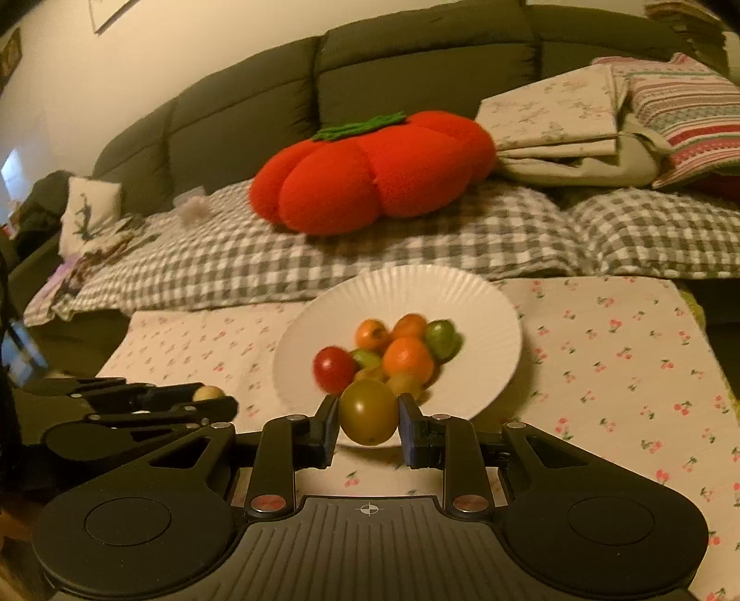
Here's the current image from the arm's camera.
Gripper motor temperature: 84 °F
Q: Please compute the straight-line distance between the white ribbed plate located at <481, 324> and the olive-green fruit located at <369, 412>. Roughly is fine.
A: Around 190 mm
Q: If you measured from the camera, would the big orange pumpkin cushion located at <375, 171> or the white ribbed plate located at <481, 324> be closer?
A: The white ribbed plate
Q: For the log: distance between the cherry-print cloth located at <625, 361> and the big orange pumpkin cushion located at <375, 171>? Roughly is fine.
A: Around 323 mm
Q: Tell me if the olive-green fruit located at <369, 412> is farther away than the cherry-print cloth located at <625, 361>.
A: No
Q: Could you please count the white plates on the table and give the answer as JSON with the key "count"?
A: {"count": 1}
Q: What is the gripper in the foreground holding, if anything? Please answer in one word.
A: Fruit
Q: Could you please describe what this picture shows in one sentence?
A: A gripper is at work over a table with a patterned cloth and a white plate of small, colourful, round items, in front of a dark green sofa with cushions.
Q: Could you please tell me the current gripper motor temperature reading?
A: 84 °F
